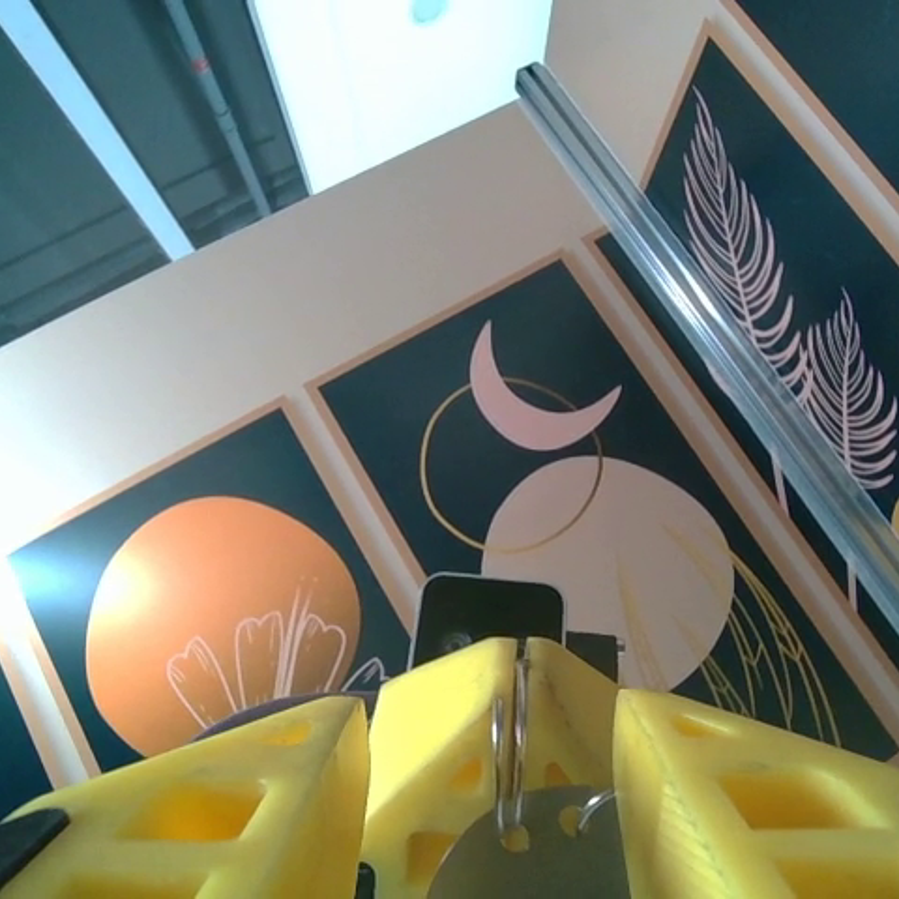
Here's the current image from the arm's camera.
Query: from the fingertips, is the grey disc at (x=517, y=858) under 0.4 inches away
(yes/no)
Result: no
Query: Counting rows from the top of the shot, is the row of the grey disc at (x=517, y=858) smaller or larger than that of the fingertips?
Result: larger
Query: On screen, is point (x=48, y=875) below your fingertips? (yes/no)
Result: yes
